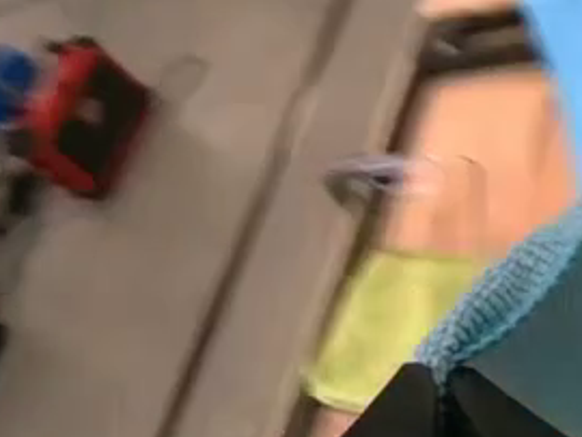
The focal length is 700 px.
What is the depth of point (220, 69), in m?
2.742
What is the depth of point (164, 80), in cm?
291.6
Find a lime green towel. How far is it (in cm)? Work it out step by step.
Location: (404, 289)
Endpoints: (317, 399), (430, 256)
Apparent size = sqrt((430 - 317)^2 + (399 - 256)^2) = 182 px
Physical size: about 16.0 cm
Depth = focal length * physical size / apparent size = 700 * 16.0 / 182 = 61.5 cm
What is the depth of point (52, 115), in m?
2.429
